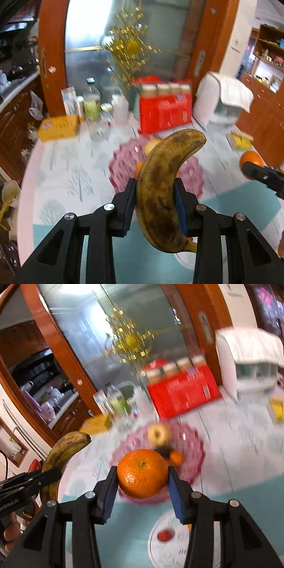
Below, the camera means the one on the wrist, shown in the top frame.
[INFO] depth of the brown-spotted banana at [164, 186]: 0.10 meters
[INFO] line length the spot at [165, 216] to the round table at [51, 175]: 0.44 meters
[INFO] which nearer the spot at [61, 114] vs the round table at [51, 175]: the round table at [51, 175]
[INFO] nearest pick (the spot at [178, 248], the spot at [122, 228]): the spot at [122, 228]
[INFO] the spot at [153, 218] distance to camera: 0.09 meters
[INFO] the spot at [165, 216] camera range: 0.09 meters
